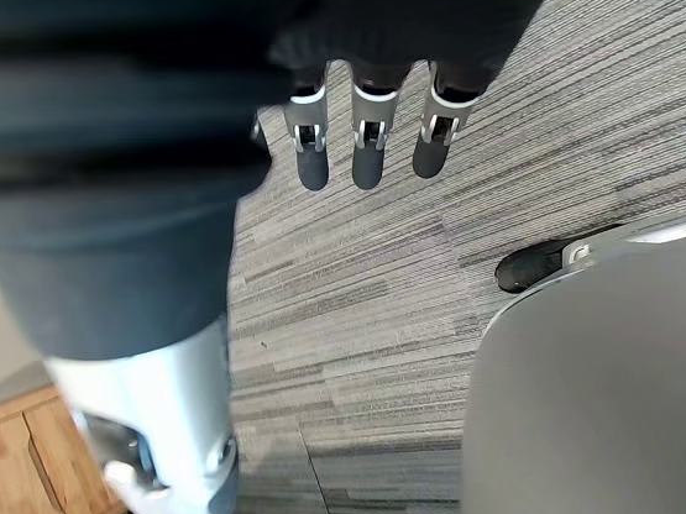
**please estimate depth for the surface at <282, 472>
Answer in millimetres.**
849 millimetres

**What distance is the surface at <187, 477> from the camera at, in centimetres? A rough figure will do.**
8 centimetres

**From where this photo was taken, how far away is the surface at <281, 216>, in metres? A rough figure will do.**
0.75 metres

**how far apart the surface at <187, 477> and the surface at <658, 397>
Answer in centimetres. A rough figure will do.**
13 centimetres

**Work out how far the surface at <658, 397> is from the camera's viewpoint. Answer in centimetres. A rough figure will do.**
10 centimetres

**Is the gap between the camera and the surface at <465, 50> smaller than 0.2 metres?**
Yes

